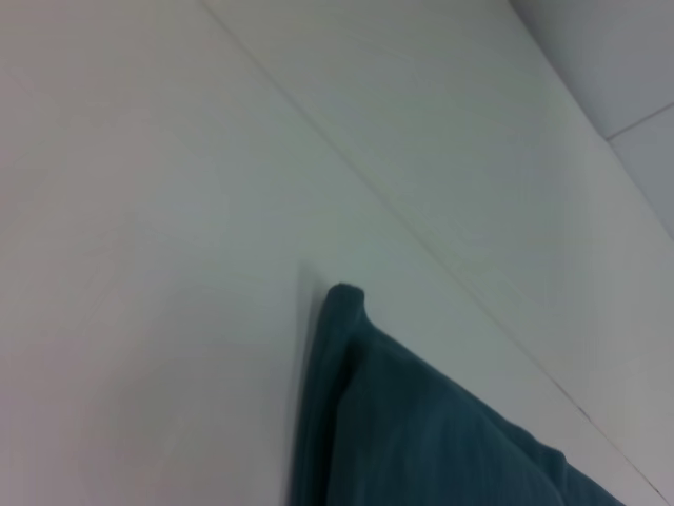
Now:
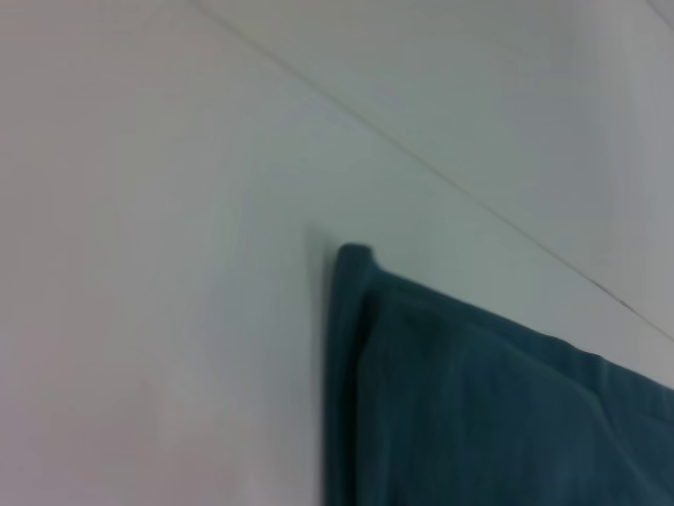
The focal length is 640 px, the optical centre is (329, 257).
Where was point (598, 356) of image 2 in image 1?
[560, 453]
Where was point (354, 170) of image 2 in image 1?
[349, 221]
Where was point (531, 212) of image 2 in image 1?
[504, 302]
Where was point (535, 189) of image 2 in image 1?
[508, 282]
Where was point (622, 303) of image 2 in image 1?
[581, 408]
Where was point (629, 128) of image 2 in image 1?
[590, 250]
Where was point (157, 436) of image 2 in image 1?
[128, 433]
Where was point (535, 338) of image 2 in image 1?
[503, 423]
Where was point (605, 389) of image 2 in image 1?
[563, 489]
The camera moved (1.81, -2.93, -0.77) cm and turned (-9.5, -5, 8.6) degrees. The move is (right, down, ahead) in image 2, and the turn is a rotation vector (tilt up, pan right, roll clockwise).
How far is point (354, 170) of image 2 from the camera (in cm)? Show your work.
Same point in image 1: (349, 221)
Lens distortion: small
Corrected for the turn = (349, 221) rotated by (9.5, 5, -8.6) degrees = (392, 105)
Parallax in y = 105 - 170 = -65 px
Pixels from centre = 105 - 257 = -152 px
Depth = (focal length · move down - pixels from centre · move ahead) / parallax = (640 · (-2.93) - (-152) · (-0.77)) / (-65) = (-1875.2 - 117.04) / (-65) = -1992.24 / (-65) = 30.6 cm
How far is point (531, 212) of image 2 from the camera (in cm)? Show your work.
Same point in image 1: (504, 302)
Lens distortion: small
Corrected for the turn = (504, 302) rotated by (9.5, 5, -8.6) degrees = (564, 164)
Parallax in y = 164 - 212 = -48 px
Pixels from centre = 164 - 257 = -93 px
Depth = (focal length · move down - pixels from centre · move ahead) / parallax = (640 · (-2.93) - (-93) · (-0.77)) / (-48) = (-1875.2 - 71.61) / (-48) = -1946.81 / (-48) = 40.6 cm
